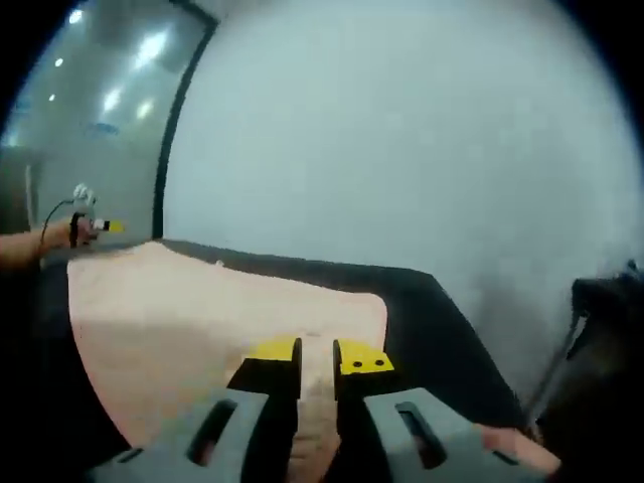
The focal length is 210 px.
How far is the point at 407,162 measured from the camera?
21.92 inches

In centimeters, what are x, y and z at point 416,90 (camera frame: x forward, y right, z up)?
(51.2, 31.2, 49.2)

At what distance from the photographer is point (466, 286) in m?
0.53

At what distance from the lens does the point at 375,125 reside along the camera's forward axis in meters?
0.57

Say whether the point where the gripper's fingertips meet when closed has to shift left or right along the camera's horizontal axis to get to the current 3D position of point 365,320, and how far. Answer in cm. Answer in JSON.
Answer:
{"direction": "right", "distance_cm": 4.4}

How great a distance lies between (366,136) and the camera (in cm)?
58.7

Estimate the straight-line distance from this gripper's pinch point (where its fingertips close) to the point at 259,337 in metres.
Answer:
0.11

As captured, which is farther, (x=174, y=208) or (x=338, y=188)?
(x=174, y=208)

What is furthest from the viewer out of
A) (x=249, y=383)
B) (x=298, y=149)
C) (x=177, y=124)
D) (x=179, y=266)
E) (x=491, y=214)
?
(x=177, y=124)

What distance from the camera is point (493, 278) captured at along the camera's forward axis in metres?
0.49

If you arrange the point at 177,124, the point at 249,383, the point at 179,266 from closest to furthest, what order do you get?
1. the point at 249,383
2. the point at 179,266
3. the point at 177,124

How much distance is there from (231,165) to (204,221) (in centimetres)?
27.5

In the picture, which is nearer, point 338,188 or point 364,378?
point 364,378

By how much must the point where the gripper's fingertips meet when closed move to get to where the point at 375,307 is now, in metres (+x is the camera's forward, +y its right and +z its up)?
(0.142, 0.063, -0.034)

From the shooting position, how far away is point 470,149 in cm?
48.1

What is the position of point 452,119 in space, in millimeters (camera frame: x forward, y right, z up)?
(487, 410, 379)

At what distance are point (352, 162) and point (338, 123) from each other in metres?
0.15

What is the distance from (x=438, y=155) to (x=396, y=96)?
238 millimetres

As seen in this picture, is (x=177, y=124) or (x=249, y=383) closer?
(x=249, y=383)

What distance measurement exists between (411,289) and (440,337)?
190 millimetres

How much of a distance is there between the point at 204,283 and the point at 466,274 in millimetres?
668

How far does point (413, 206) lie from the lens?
0.56 meters

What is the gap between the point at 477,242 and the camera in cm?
50.4

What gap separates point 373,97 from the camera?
1.849 feet

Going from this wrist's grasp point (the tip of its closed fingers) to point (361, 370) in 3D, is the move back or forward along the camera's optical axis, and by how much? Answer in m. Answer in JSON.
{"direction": "back", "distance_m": 0.049}

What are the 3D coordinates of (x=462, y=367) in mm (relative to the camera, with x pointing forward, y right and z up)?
(140, 133, -119)

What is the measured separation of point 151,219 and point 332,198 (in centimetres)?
100.4
